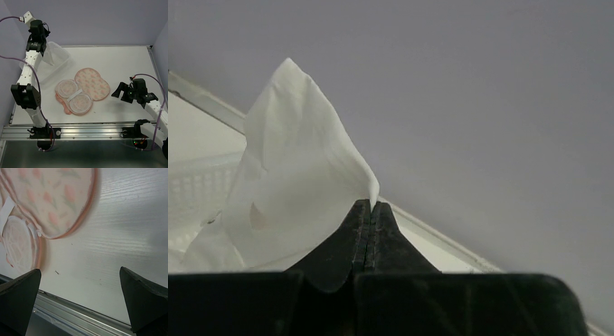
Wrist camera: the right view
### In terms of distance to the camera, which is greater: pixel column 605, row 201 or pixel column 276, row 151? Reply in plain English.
Between pixel column 605, row 201 and pixel column 276, row 151, the greater distance from the camera belongs to pixel column 605, row 201.

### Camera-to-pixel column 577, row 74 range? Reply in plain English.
Along the camera's viewing axis, pixel column 577, row 74 is 31.3 centimetres out.

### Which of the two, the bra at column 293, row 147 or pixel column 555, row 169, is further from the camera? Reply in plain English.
In this photo, of the bra at column 293, row 147 and pixel column 555, row 169, the more distant one is pixel column 555, row 169.

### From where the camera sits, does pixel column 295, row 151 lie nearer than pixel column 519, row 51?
Yep

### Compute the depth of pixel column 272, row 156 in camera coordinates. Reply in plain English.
Pixel column 272, row 156 is at a depth of 19.0 centimetres.

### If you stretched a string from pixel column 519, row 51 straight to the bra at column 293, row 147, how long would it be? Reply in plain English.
As the crow flies, pixel column 519, row 51 to the bra at column 293, row 147 is 22.9 centimetres.

